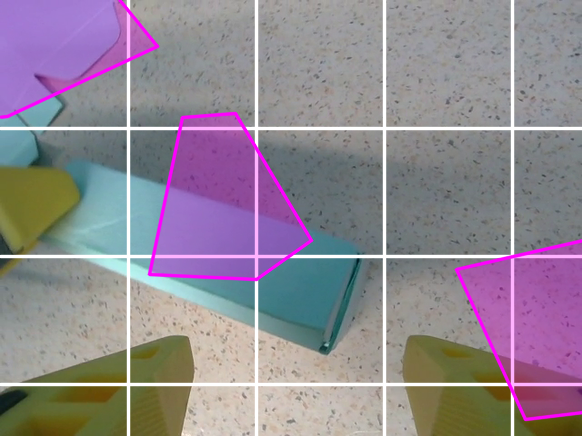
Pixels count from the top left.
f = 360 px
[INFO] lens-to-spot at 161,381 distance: 2.9 in
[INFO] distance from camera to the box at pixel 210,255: 5.5 in
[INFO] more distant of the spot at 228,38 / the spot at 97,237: the spot at 228,38
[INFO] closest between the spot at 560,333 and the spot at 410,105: the spot at 560,333
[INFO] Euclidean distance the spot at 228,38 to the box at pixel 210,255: 9.2 in
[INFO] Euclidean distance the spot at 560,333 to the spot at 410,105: 6.7 in
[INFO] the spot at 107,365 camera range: 2.9 in
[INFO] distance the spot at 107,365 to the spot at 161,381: 0.5 in
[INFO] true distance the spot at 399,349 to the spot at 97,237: 7.0 in
